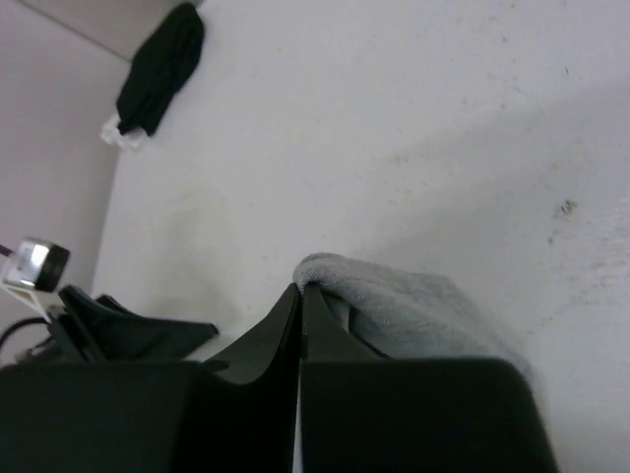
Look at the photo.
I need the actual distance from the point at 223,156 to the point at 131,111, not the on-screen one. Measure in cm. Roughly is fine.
28 centimetres
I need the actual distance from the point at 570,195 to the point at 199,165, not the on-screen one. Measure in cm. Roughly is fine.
42 centimetres
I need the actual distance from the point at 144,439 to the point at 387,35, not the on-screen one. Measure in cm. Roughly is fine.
35 centimetres
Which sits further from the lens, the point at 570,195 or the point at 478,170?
the point at 478,170
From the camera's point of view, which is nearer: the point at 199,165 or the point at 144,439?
the point at 144,439
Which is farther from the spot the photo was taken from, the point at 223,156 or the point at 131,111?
the point at 131,111
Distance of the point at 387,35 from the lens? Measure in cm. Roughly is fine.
32 centimetres
